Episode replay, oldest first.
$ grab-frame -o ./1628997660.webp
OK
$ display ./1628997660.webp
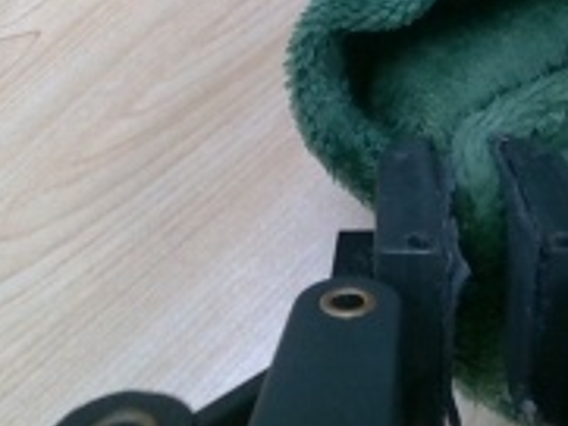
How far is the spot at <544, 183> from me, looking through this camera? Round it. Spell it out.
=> eight centimetres
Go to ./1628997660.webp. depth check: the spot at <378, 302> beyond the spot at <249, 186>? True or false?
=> false
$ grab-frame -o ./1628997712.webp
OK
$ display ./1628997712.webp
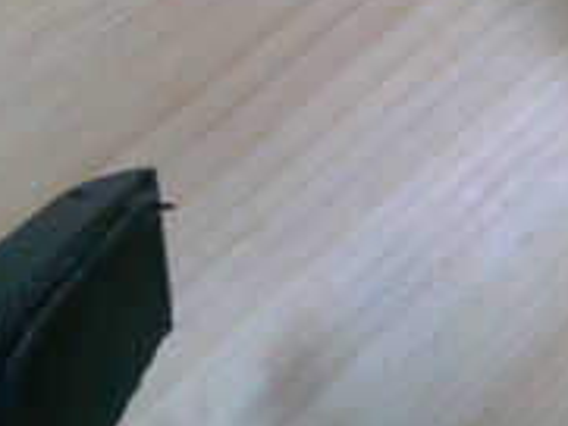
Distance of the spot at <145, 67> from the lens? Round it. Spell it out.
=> eighteen centimetres
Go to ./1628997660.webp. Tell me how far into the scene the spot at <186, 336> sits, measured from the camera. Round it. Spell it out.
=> twenty centimetres
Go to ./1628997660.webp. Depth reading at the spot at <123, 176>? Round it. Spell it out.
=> twenty-two centimetres
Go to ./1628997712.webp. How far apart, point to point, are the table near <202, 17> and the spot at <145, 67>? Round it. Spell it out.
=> two centimetres
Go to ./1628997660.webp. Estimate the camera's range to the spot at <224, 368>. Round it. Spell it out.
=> twenty centimetres
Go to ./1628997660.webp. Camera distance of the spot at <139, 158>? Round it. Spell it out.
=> twenty-two centimetres
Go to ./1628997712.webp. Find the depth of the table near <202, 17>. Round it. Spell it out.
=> eighteen centimetres
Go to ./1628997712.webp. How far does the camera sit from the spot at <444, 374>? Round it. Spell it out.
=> fourteen centimetres
